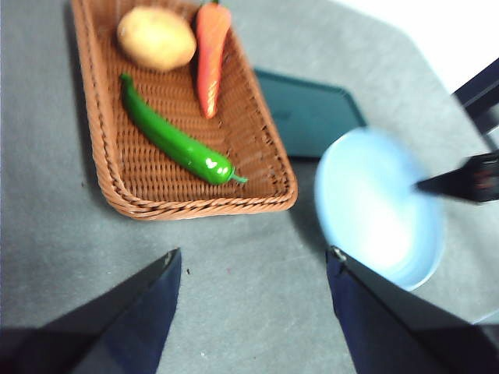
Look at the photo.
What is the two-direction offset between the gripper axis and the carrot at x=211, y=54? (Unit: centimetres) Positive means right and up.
-5.1, 7.2
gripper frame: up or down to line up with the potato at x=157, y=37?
up
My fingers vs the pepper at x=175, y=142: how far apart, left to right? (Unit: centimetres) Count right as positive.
-7.7
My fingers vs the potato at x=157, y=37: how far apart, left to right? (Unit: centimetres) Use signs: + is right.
-10.0
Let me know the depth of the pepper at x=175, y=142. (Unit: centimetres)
34.4
